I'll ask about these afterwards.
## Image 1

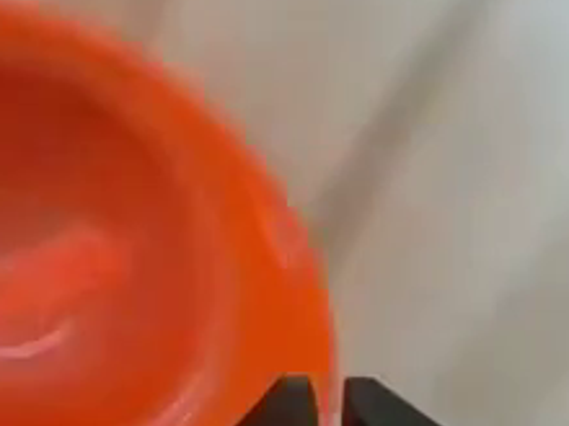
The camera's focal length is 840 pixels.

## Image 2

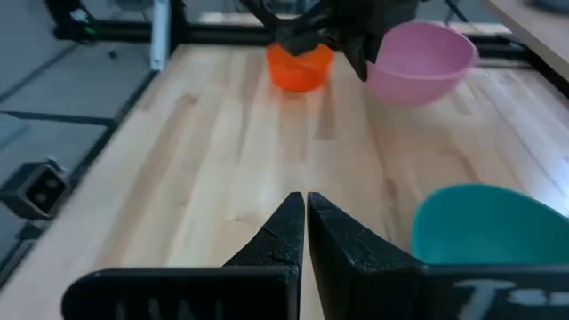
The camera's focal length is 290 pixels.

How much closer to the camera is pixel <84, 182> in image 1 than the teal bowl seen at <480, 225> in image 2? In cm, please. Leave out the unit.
11.5

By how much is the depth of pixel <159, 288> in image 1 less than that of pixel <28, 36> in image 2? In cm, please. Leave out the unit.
213.9

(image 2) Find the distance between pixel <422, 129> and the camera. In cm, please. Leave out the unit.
42.9

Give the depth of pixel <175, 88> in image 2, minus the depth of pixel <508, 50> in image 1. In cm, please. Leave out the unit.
32.6

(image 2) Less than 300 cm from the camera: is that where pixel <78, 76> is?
yes

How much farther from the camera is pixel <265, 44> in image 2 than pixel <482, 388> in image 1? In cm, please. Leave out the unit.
41.2

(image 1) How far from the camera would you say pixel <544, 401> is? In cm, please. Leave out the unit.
20.3

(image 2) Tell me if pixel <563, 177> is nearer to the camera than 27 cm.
no

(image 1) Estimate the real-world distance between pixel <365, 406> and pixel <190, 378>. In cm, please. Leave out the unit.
8.8

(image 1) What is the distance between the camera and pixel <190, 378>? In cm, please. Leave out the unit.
17.5

